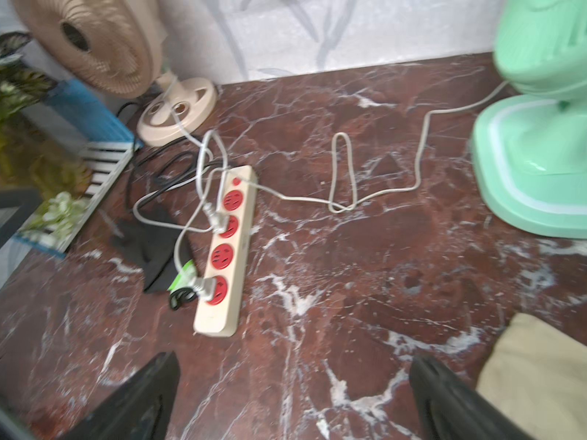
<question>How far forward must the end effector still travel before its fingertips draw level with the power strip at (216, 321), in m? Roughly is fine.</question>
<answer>About 0.16 meters along the axis.</answer>
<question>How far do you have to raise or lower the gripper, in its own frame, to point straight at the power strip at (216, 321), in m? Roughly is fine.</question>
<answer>In the gripper's own frame, the vertical correction needed to align with the power strip at (216, 321) is 0.15 meters down.</answer>
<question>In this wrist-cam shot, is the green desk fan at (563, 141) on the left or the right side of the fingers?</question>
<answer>Looks like right.</answer>
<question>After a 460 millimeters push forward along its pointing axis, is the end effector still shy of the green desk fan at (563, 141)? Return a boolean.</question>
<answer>False</answer>
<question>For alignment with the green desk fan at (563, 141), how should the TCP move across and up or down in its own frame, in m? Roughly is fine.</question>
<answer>Go 0.28 meters to the right and 0.04 meters up.</answer>
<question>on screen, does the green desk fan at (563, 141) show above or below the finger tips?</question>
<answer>The green desk fan at (563, 141) appears above the finger tips in the image.</answer>
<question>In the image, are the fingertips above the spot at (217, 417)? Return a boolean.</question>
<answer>True.</answer>
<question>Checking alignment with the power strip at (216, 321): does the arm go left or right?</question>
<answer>Easy: left.</answer>
